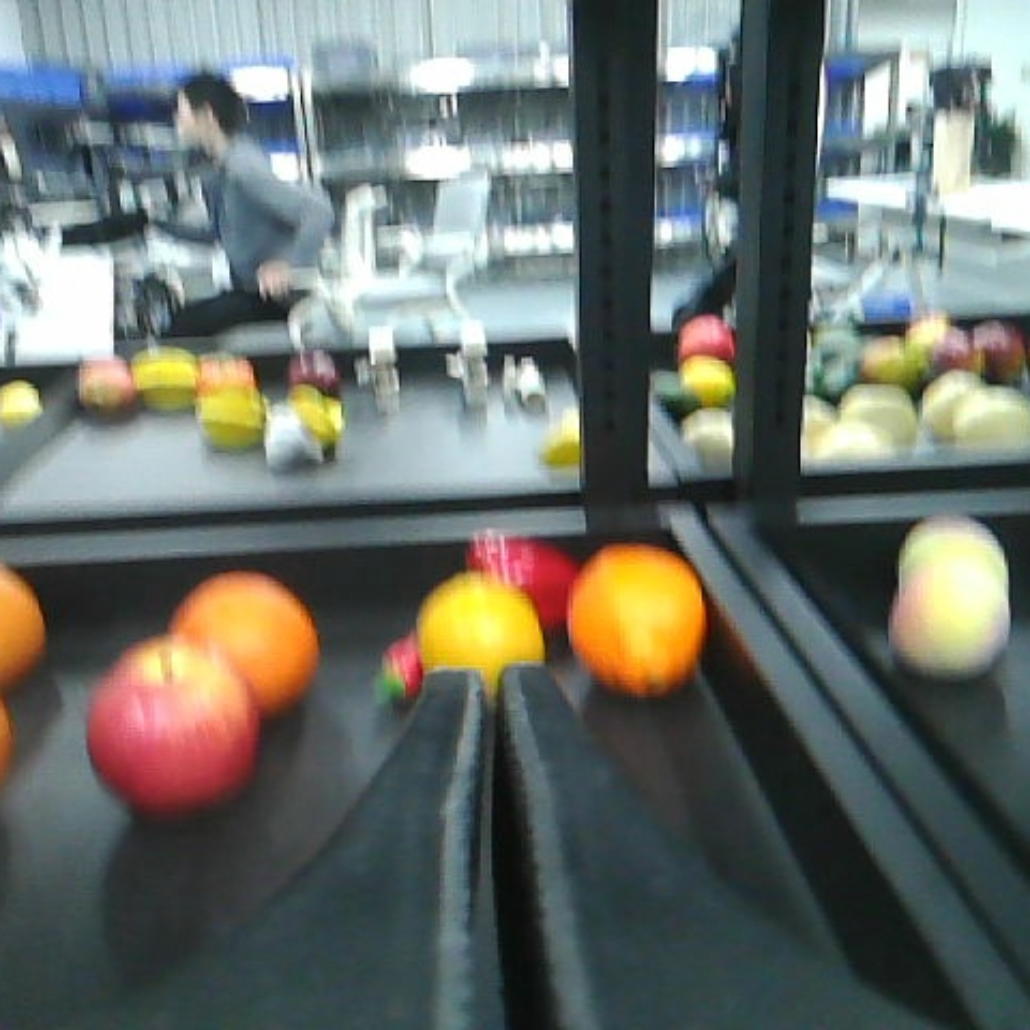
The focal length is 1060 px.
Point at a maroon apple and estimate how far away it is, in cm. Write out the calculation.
Location: (174, 713)
Endpoints: (112, 669), (234, 792)
Span in pixels = √((234 - 112)² + (792 - 669)²) = 173 px
Physical span ≈ 10.1 cm
Distance = focal length · physical span / span in pixels = 1060 · 10.1 / 173 = 61.9 cm
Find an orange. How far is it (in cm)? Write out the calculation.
Location: (638, 606)
Endpoints: (637, 546), (637, 694)
Span in pixels = 694 - 546 = 148 px
Physical span ≈ 10.9 cm
Distance = focal length · physical span / span in pixels = 1060 · 10.9 / 148 = 78.1 cm
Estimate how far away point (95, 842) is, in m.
0.610
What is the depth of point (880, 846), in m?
0.499
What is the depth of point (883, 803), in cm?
53.3
